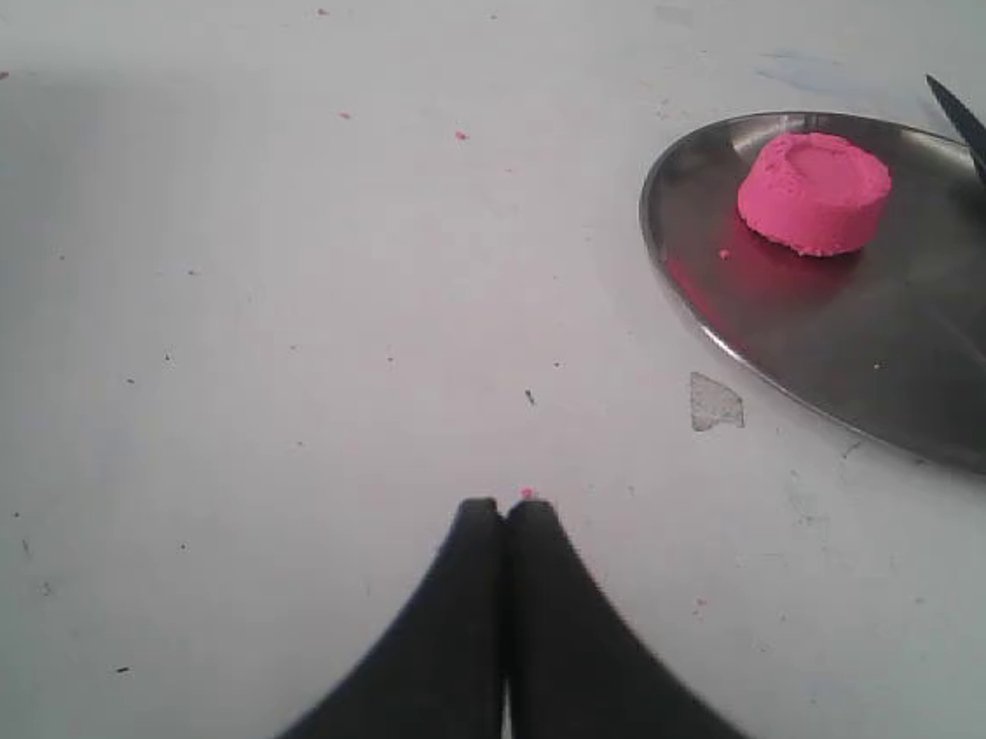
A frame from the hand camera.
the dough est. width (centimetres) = 6.3
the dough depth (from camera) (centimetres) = 39.8
